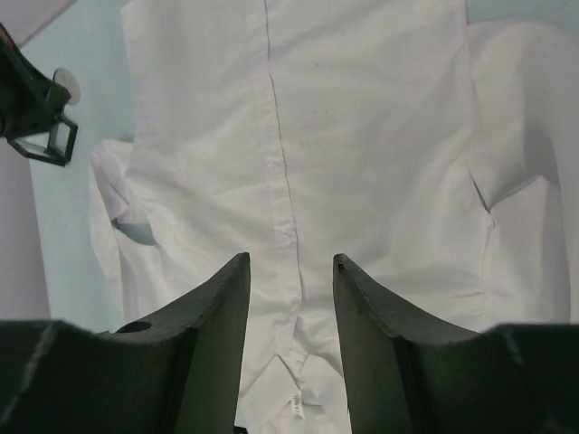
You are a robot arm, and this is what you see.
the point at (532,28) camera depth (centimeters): 26
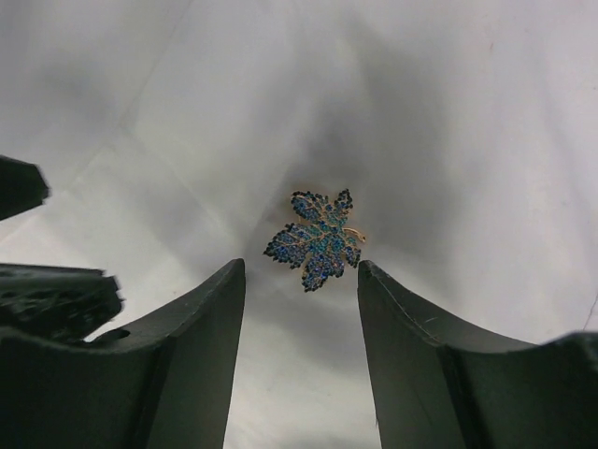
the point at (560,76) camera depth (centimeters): 14
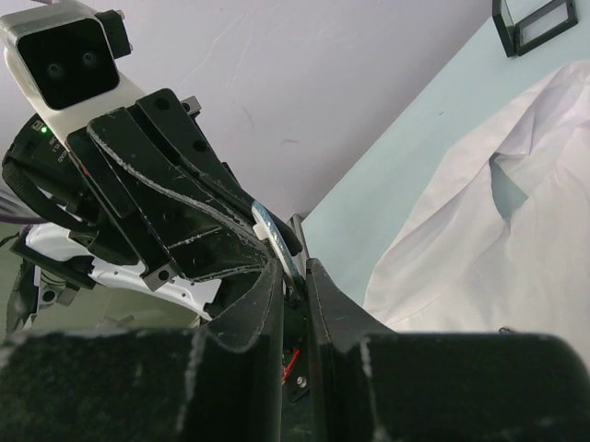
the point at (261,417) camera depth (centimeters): 7
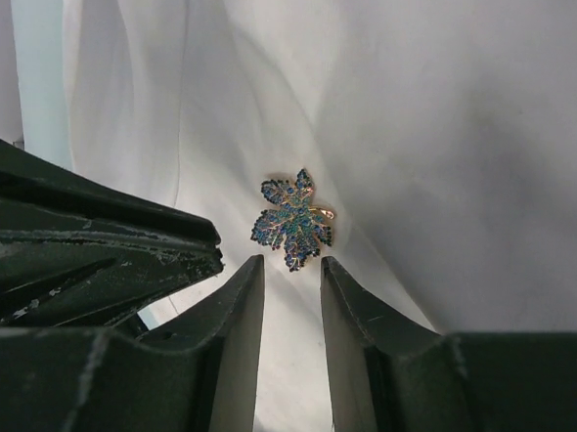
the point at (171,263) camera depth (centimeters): 13
